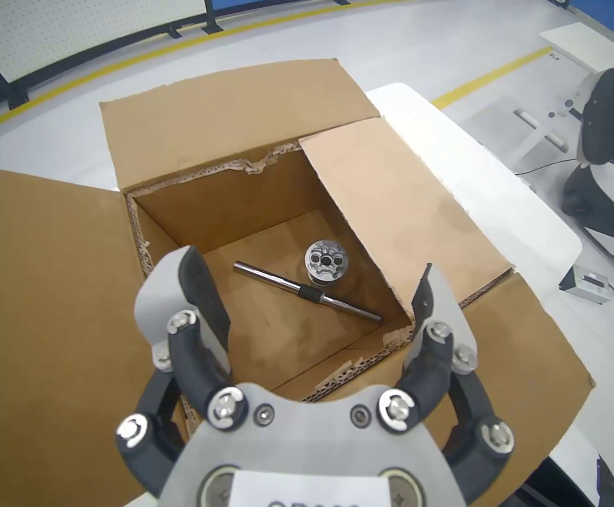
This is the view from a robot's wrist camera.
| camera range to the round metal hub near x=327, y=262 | 30.5 cm |
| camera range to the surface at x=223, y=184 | 26.1 cm |
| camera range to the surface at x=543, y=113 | 173.9 cm |
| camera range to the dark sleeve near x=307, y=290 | 32.8 cm |
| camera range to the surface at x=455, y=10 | 246.6 cm |
